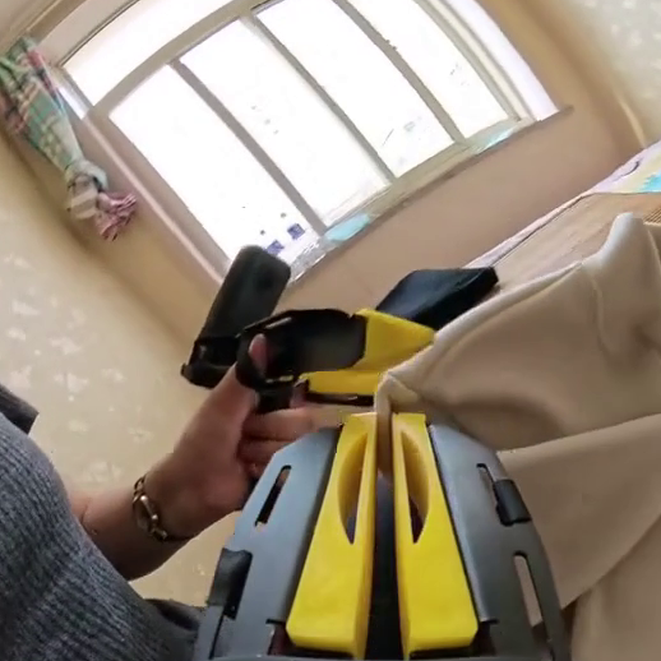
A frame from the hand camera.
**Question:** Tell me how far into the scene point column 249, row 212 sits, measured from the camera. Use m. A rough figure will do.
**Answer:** 1.67 m.

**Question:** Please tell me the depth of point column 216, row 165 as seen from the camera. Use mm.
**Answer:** 1657 mm.

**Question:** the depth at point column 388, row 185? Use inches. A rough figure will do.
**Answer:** 66 in.

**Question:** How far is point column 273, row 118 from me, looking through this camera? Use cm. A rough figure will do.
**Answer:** 164 cm.

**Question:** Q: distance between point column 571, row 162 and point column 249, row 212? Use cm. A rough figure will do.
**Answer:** 151 cm.

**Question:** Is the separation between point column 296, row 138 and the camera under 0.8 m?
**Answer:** No.

